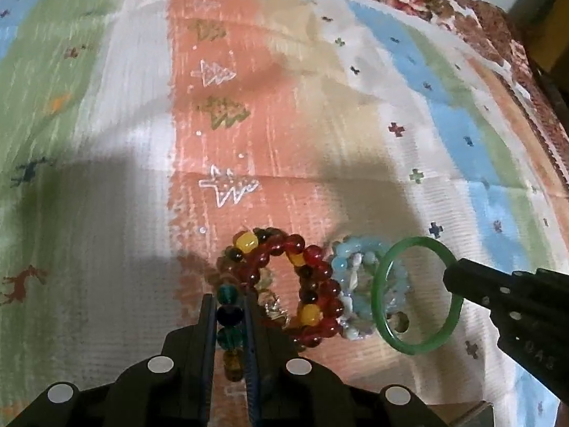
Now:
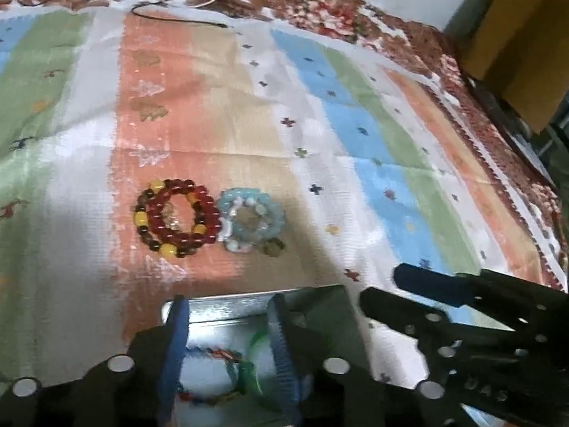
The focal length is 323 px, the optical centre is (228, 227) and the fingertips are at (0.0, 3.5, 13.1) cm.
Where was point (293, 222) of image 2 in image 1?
[417, 284]
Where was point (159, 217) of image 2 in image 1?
[254, 297]
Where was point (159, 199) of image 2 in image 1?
[251, 265]
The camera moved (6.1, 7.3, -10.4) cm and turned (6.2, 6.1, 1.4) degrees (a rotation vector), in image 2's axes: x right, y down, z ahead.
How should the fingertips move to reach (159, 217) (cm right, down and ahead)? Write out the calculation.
In image 1: (254, 297)
Lens distortion: small
With the camera's turn undone = (254, 297) rotated by (-6.2, -6.1, -1.4) degrees = (222, 334)
Parallax in y = 334 - 217 = 117 px
Pixels from centre = 334 - 227 = 107 px
Depth = (focal length * move down - pixels from centre * move ahead) / parallax = (323 * 7.3 - 107 * (-10.4)) / 117 = (2357.9 - (-1112.8)) / 117 = 3470.7 / 117 = 29.7 cm
Right of the camera = (x - centre x) * depth / focal length = (159 - 228) * 29.7 / 323 = -6.3 cm
Down from the camera = (y - centre y) * depth / focal length = (217 - 227) * 29.7 / 323 = -0.9 cm
Offset = (right, down, depth) - fingertips = (-6.3, -0.9, 29.7) - (0.0, 3.5, 13.1) = (-6.3, -4.4, 16.6) cm
Is that point where the fingertips would close? no
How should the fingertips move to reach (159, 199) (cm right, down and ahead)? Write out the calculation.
In image 1: (251, 265)
Lens distortion: small
With the camera's turn undone = (251, 265) rotated by (-6.2, -6.1, -1.4) degrees = (218, 301)
Parallax in y = 301 - 199 = 102 px
Pixels from centre = 301 - 227 = 74 px
Depth = (focal length * move down - pixels from centre * move ahead) / parallax = (323 * 7.3 - 74 * (-10.4)) / 102 = (2357.9 - (-769.6)) / 102 = 3127.5 / 102 = 30.7 cm
Right of the camera = (x - centre x) * depth / focal length = (159 - 228) * 30.7 / 323 = -6.6 cm
Down from the camera = (y - centre y) * depth / focal length = (199 - 227) * 30.7 / 323 = -2.7 cm
Offset = (right, down, depth) - fingertips = (-6.6, -2.7, 30.7) - (0.0, 3.5, 13.1) = (-6.6, -6.2, 17.6) cm
Is that point where the fingertips would close? no
